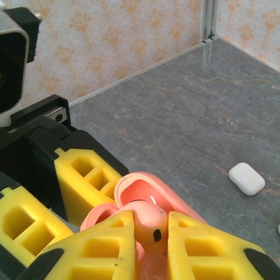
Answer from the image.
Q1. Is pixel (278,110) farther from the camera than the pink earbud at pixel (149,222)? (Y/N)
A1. Y

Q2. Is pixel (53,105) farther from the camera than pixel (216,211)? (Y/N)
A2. N

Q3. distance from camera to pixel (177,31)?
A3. 72.8 cm from the camera.

